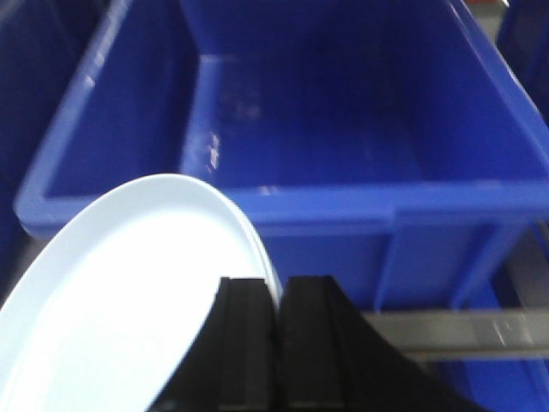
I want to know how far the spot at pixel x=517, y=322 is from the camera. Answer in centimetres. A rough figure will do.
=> 36
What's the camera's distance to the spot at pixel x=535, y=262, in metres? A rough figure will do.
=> 0.40
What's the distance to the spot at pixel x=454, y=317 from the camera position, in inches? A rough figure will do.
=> 14
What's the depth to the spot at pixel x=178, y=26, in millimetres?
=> 619
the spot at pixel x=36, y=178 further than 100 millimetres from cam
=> yep
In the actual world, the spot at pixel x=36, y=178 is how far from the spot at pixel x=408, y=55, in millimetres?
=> 447
